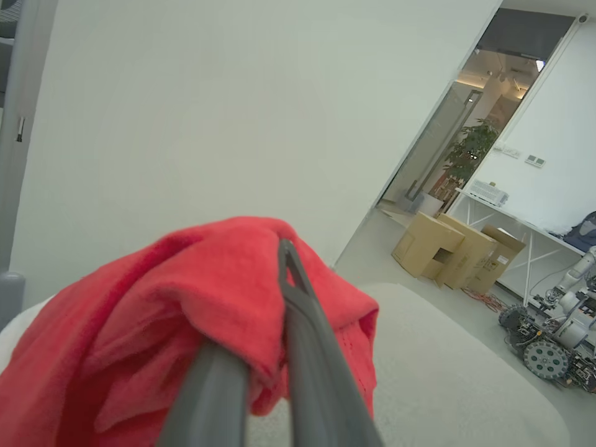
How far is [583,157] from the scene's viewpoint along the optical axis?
2.912 metres

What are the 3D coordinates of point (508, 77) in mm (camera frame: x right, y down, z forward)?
(2546, -1777, 3933)

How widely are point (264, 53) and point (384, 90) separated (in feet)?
1.306

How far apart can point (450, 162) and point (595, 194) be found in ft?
5.940

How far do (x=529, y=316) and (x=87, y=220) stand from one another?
254.2 cm

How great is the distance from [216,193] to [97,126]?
266mm

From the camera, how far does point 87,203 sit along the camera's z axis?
47.1 centimetres

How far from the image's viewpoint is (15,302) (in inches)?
18.03

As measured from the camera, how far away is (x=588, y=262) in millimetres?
2121

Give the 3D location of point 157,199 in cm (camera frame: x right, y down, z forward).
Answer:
(-27.0, -4.6, 55.5)

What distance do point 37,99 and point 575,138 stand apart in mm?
3911

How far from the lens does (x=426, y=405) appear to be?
48.8cm

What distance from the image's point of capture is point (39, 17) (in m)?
0.318

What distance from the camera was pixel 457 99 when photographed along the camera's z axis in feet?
13.854

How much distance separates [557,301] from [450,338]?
191.8 cm

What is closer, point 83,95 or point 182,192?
point 83,95

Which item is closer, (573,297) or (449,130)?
(573,297)

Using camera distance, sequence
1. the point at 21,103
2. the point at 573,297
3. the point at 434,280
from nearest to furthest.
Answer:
the point at 21,103 → the point at 573,297 → the point at 434,280

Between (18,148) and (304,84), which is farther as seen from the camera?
(304,84)

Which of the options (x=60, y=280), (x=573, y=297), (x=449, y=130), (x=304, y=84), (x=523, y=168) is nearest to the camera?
(x=60, y=280)

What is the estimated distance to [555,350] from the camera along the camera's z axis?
6.113 ft

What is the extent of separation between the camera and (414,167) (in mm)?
4525

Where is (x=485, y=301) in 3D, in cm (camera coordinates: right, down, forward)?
(152.8, 64.0, 267.7)
